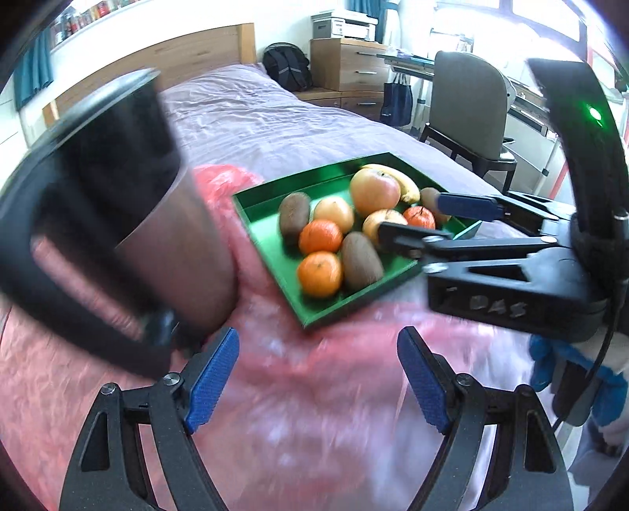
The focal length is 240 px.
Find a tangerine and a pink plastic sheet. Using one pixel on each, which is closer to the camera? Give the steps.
Tangerine: pixel (319, 272), depth ≈ 22.8 cm
Pink plastic sheet: pixel (315, 425), depth ≈ 15.5 cm
Compare the depths: 15.5 < 22.8
Closer to the camera: pink plastic sheet
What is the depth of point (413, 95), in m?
1.390
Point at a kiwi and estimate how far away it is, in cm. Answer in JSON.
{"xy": [363, 268], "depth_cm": 23.2}
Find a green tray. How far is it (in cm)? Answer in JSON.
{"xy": [258, 203], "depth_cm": 34.0}
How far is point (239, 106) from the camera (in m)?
0.785
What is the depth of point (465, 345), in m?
0.184
